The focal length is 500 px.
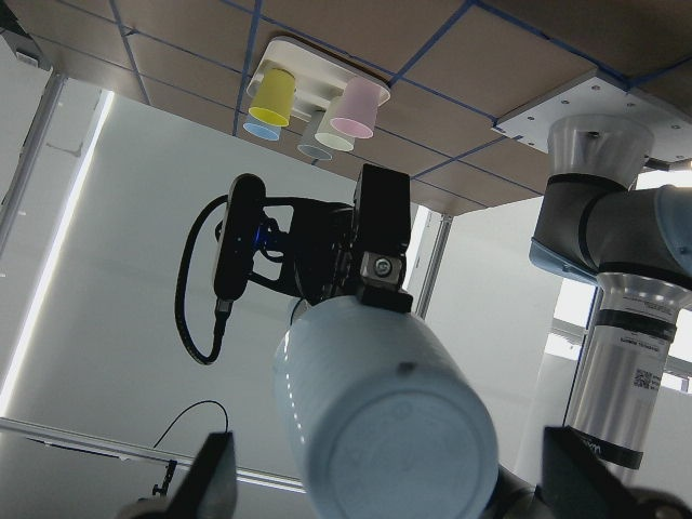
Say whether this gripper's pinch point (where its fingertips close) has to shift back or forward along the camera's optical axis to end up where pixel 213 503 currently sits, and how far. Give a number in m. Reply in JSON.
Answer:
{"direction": "back", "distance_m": 0.038}

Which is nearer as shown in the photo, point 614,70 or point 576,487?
point 576,487

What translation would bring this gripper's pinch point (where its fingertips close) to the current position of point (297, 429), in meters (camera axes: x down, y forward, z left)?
(-0.007, -0.007, 0.027)

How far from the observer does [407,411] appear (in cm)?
14.6

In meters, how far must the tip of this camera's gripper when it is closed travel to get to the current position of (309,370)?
0.034

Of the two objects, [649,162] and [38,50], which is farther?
[38,50]

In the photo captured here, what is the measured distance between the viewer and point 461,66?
28.82 inches

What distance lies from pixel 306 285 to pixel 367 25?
51.4 cm

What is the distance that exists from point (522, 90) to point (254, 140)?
88.3 centimetres

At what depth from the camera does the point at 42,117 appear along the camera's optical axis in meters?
1.317

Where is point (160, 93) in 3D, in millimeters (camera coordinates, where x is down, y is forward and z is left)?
(-409, 1255, 482)

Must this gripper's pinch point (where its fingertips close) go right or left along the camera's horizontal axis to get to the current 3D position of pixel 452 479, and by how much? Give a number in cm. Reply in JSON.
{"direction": "right", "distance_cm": 2.0}

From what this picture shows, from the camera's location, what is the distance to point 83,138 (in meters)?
2.342

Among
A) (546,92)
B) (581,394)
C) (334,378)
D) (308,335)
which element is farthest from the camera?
(546,92)

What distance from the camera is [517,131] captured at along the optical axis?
34.21 inches

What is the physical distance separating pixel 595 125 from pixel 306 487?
2.449 feet

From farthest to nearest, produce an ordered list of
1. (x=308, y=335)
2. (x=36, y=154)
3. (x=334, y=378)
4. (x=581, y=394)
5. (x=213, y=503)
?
(x=36, y=154)
(x=581, y=394)
(x=308, y=335)
(x=334, y=378)
(x=213, y=503)

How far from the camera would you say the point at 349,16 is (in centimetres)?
69.0

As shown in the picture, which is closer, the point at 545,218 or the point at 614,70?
the point at 614,70

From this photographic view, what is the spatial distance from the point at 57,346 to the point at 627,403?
2434mm

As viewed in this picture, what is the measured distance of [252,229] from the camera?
0.335 metres

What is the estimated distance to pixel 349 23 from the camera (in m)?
0.705

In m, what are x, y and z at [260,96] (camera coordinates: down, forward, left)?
(-0.293, 0.916, 0.169)

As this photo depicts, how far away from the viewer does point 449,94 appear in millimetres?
830

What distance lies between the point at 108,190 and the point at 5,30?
4.307 feet

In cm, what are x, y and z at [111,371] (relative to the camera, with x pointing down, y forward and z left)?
(54.7, 237.3, 114.3)

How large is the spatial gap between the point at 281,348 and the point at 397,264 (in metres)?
0.066
